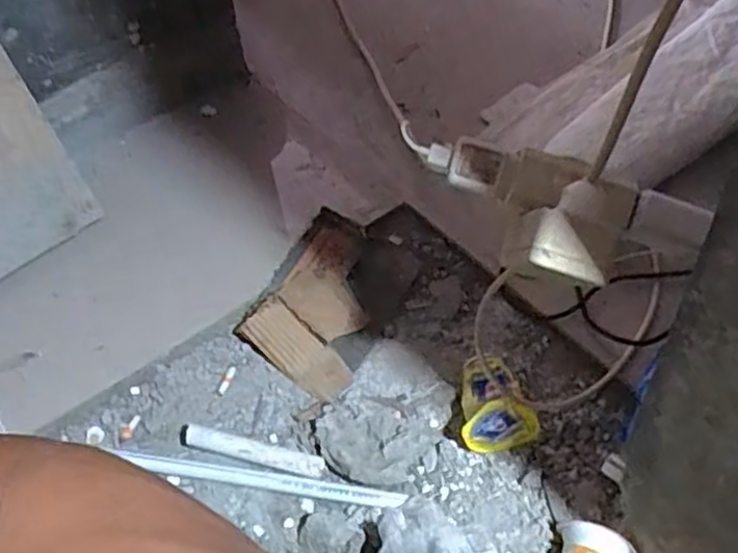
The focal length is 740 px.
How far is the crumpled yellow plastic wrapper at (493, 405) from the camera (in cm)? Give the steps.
Edges: (491, 355), (491, 453)
Physical size ≈ 9.8 cm
Size in the image = 453 - 355 = 98 px
Depth = focal length × physical size / size in the image = 740 × 9.8 / 98 = 74.0 cm
